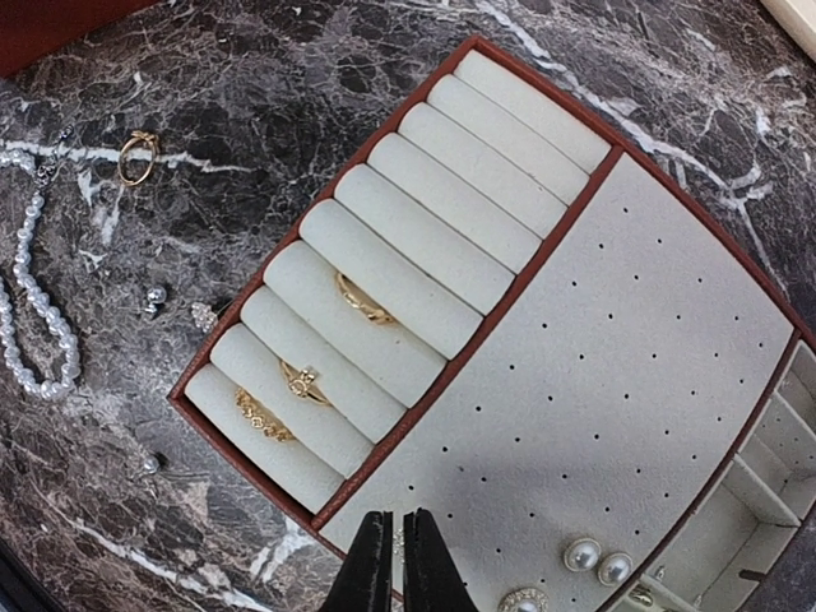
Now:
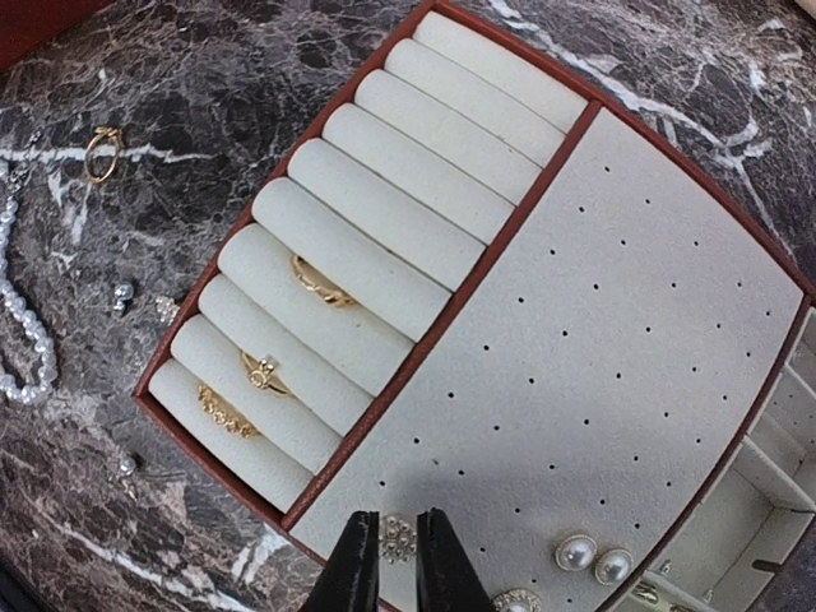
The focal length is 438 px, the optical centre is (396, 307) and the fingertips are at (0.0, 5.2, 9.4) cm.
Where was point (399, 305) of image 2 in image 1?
[437, 325]
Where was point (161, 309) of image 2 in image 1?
[197, 315]
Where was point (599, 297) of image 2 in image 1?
[613, 326]
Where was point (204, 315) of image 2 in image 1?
[245, 324]
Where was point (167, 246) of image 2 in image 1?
[203, 254]
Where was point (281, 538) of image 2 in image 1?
[304, 538]
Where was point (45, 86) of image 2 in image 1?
[76, 83]
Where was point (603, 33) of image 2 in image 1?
[625, 77]
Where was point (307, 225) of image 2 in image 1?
[354, 246]
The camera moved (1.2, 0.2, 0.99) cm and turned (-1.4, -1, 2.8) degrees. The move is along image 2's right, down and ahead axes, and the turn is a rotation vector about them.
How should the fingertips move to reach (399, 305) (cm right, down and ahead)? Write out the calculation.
Match in image 1: (437, 325)
Lens distortion: small
Without the rotation = (437, 325) rotated by (1.4, 1, -2.8) degrees = (445, 312)
Disparity in x = 445 - 399 = 46 px
Pixels from centre = 445 - 396 = 49 px
Depth = (focal length * move right - pixels from centre * move ahead) / disparity = (438 * 1.2 - 49 * 0.99) / 46 = (525.6 - 48.51) / 46 = 477.09 / 46 = 10.4 cm
Right of the camera = (x - centre x) * depth / focal length = (399 - 396) * 10.4 / 438 = 0.1 cm
Down from the camera = (y - centre y) * depth / focal length = (305 - 307) * 10.4 / 438 = 0.0 cm
From the fingertips = (right, down, depth) - fingertips = (0.1, 0.0, 10.4) - (0.0, 5.2, 9.4) = (0.1, -5.2, 1.0) cm
Between the fingers? no
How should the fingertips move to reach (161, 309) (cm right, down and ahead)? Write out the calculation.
Match in image 1: (197, 315)
Lens distortion: too large to triangulate
Depth by eye ≈ 13.9 cm
Right of the camera ≈ -8.3 cm
Down from the camera ≈ 0.1 cm
From the fingertips = (right, down, depth) - fingertips = (-8.3, 0.1, 13.9) - (0.0, 5.2, 9.4) = (-8.3, -5.1, 4.5) cm
Between the fingers? no
